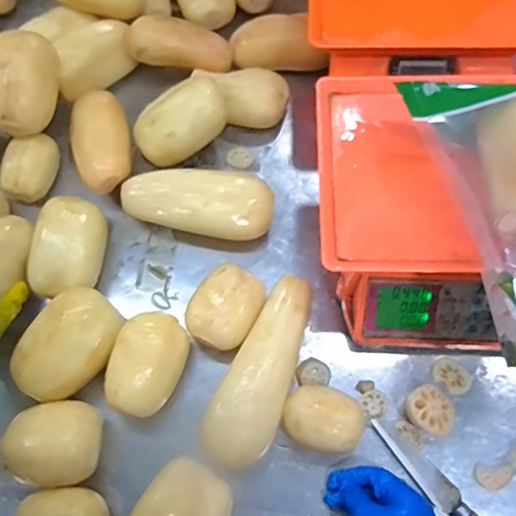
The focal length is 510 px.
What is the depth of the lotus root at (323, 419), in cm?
54.2
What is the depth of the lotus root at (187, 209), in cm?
63.6
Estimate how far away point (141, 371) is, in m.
0.531
